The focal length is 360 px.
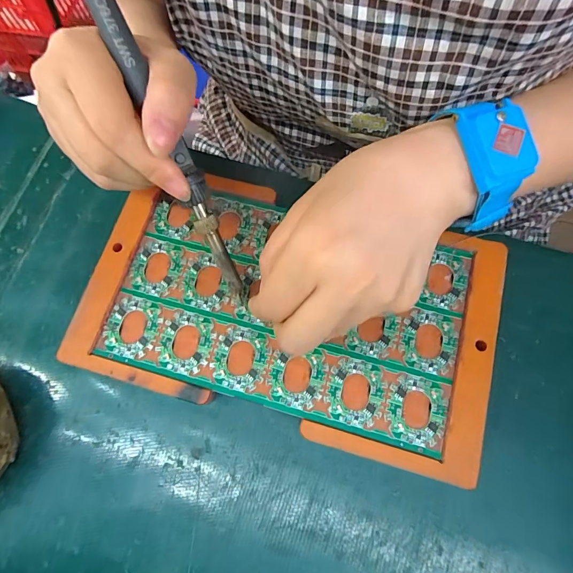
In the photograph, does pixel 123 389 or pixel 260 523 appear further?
pixel 123 389

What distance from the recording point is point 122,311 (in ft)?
0.73

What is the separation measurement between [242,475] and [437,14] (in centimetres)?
23.9

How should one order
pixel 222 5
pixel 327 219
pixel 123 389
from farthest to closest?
pixel 123 389, pixel 222 5, pixel 327 219

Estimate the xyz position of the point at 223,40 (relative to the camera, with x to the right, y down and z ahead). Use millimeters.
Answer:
(-37, -142, 211)

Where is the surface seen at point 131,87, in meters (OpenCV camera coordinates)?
(-0.071, -0.091, 0.167)

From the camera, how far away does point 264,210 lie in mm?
240

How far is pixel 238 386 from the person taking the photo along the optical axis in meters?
0.21

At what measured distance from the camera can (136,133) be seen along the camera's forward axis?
16.1 cm

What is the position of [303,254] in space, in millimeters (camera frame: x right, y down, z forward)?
(7, -13, 152)

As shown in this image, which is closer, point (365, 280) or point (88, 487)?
point (365, 280)

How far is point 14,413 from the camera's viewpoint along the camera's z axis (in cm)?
21.3

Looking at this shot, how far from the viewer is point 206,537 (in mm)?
195

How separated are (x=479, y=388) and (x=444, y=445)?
36 mm

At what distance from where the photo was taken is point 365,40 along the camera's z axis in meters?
0.16

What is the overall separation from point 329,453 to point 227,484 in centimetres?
6.0

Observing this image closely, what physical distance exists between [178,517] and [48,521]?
71mm

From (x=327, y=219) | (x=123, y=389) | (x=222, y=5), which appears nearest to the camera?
(x=327, y=219)

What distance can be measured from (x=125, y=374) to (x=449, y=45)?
230 mm

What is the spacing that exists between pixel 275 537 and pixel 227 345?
106mm

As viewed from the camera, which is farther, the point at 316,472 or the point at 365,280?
the point at 316,472

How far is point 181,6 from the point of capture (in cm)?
21.5

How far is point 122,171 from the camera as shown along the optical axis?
0.17 metres
